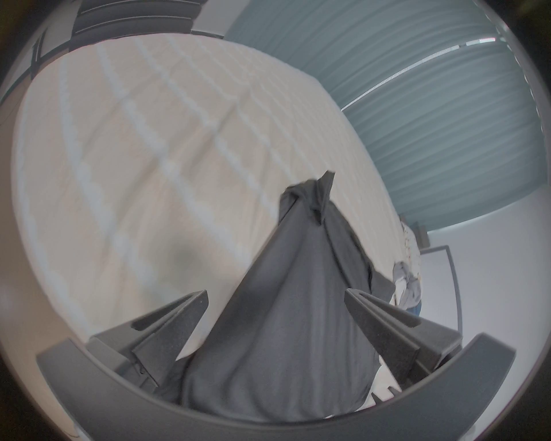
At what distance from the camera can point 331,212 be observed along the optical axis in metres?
0.277

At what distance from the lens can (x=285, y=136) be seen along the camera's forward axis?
0.871 feet

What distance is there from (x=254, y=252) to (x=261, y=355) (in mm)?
114

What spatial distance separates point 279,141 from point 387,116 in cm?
143.4

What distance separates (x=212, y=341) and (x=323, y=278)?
175mm

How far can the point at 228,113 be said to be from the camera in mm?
188

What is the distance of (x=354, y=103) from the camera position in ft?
3.352

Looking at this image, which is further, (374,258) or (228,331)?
(374,258)

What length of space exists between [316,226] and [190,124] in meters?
0.233

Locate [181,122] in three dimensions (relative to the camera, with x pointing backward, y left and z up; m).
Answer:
(-0.139, 0.111, 0.116)

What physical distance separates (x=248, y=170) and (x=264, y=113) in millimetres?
154

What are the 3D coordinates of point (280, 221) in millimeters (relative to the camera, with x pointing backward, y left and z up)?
(-193, -7, -1)

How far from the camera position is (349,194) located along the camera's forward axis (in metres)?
0.389

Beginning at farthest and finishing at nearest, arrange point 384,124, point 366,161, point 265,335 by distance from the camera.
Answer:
point 384,124, point 366,161, point 265,335

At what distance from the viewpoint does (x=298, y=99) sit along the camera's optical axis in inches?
15.50

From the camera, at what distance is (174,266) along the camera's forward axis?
10.7 cm

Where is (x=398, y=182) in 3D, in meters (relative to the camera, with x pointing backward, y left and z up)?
(-1.238, -1.280, 0.392)

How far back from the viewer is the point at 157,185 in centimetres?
11.2

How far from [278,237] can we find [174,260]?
111 mm

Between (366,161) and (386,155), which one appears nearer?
(366,161)

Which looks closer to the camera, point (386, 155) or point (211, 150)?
point (211, 150)

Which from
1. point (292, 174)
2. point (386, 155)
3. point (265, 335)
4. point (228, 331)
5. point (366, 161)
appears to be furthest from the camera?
point (386, 155)

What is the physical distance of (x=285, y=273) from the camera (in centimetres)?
16.9
